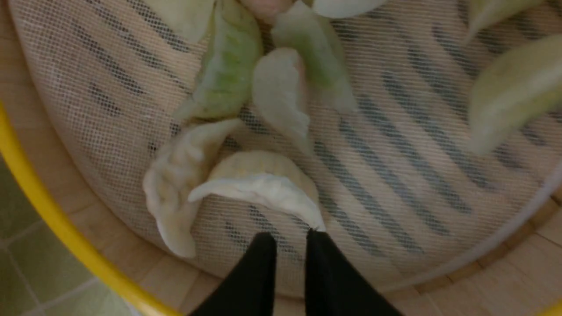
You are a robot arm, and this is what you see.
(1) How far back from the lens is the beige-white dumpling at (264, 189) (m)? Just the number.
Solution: 0.15
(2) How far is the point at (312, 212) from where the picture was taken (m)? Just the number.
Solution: 0.16
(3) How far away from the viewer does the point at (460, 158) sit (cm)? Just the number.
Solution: 16
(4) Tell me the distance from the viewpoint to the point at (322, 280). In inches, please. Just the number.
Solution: 3
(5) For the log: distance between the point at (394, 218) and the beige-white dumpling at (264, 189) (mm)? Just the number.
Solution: 58
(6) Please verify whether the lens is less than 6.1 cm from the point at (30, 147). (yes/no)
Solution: No.
